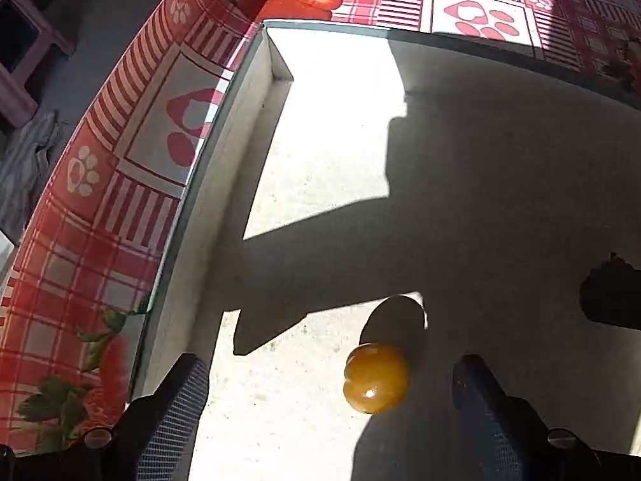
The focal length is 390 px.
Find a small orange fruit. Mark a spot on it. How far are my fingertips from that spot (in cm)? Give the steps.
Where the fingertips would meet: at (329, 357), depth ≈ 13.1 cm
Small orange fruit: at (377, 373), depth ≈ 12.2 cm
Ahead = object depth - fingertip depth = 12.2 - 13.1 = -0.9 cm
Right of the fingertips ≈ 1.5 cm
Down from the fingertips ≈ 0.3 cm
Straight-line distance = sqrt(ahead^2 + right^2 + down^2) = sqrt((-0.9)^2 + 1.5^2 + 0.3^2) = 1.8 cm
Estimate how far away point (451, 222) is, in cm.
15.1
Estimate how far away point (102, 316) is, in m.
0.131
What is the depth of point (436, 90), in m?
0.170
